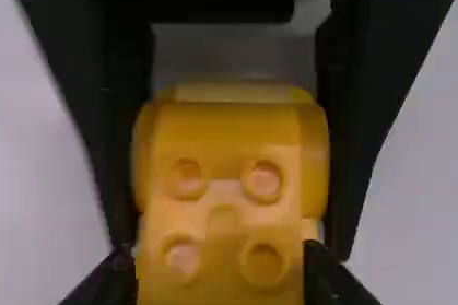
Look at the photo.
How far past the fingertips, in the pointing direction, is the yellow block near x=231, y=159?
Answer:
Approximately 0.9 centimeters.
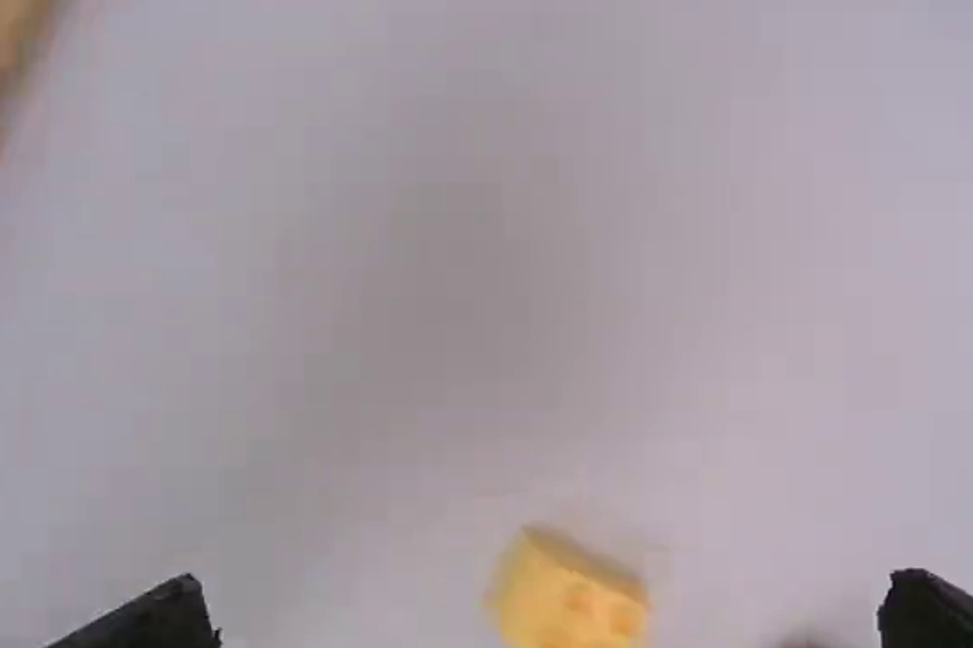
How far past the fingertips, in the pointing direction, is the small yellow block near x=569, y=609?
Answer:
Approximately 9.7 centimeters.
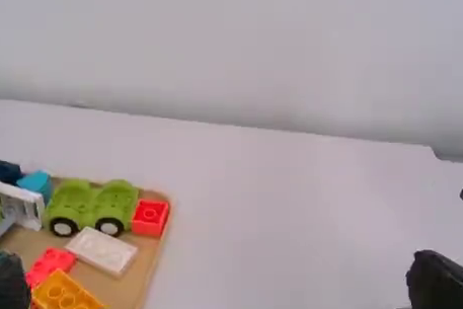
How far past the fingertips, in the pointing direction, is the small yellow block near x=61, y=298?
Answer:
Approximately 17.0 centimeters.
